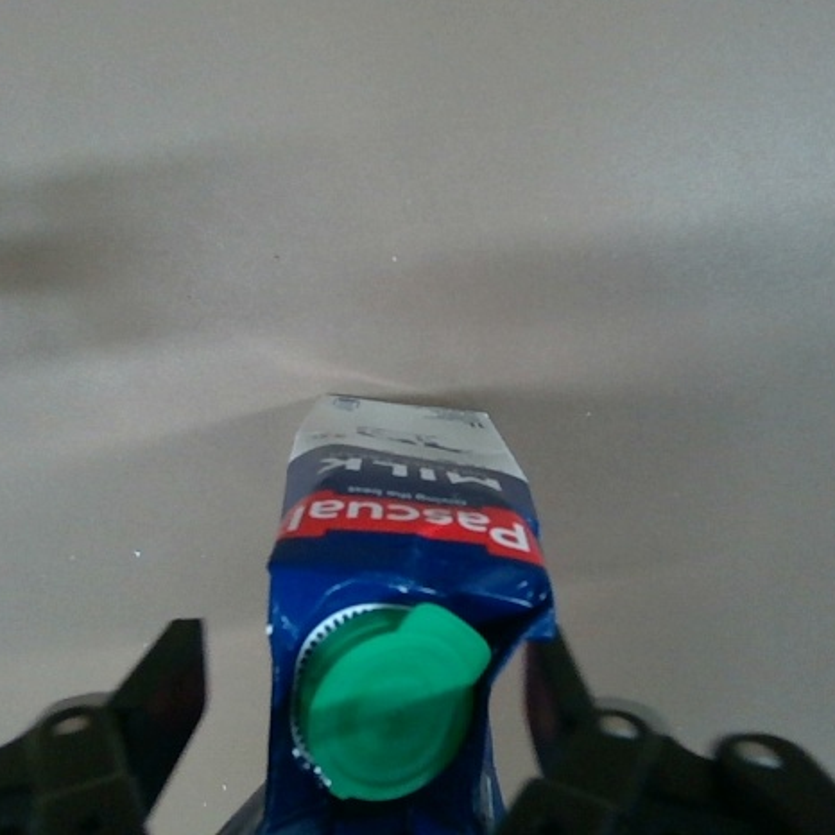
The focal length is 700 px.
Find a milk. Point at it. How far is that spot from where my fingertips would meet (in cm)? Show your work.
Where the fingertips would meet: at (363, 675), depth ~ 16.4 cm
Milk: at (398, 549), depth ~ 13.2 cm
Forward = object depth - fingertip depth = 13.2 - 16.4 = -3.2 cm
Right of the fingertips ~ 0.9 cm
Down from the fingertips ~ -3.6 cm
Total distance = sqrt(forward**2 + right**2 + down**2) = sqrt((-3.2)**2 + 0.9**2 + (-3.6)**2) = 4.9 cm
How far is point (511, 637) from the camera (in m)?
0.13
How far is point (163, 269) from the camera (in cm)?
29.1
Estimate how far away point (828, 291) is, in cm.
30.3
